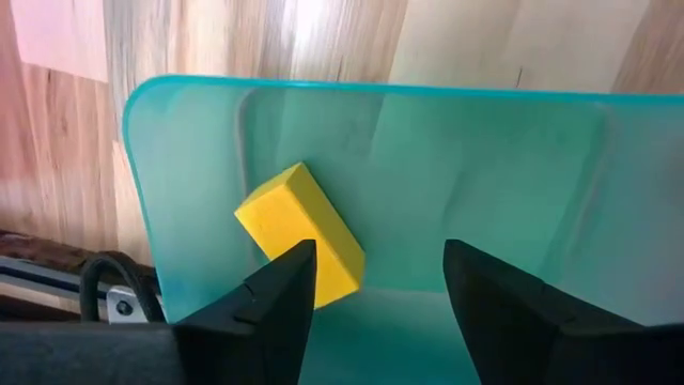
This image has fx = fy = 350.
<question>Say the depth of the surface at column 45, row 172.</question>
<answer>Close to 19 cm.</answer>
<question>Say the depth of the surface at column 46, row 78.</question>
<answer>Close to 17 cm.</answer>
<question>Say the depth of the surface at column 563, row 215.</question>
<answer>Close to 17 cm.</answer>
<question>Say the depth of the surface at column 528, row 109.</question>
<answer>Close to 15 cm.</answer>
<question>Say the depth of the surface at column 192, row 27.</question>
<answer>Close to 15 cm.</answer>
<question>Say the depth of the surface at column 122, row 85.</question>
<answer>Close to 17 cm.</answer>
